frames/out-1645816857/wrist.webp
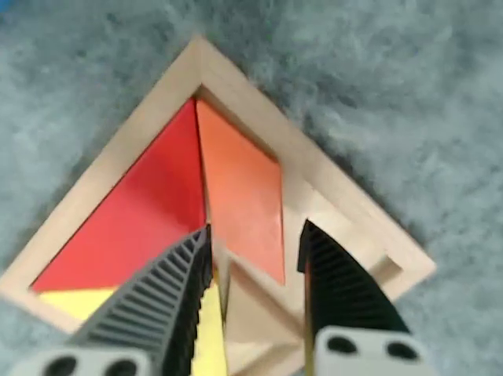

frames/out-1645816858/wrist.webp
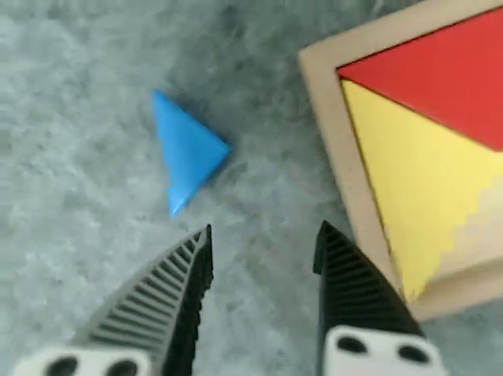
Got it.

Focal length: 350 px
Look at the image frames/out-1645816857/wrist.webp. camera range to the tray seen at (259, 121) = 11.5 cm
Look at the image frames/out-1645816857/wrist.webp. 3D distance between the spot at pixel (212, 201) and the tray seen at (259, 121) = 3.4 cm
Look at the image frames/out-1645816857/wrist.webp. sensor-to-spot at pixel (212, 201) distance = 12.7 cm
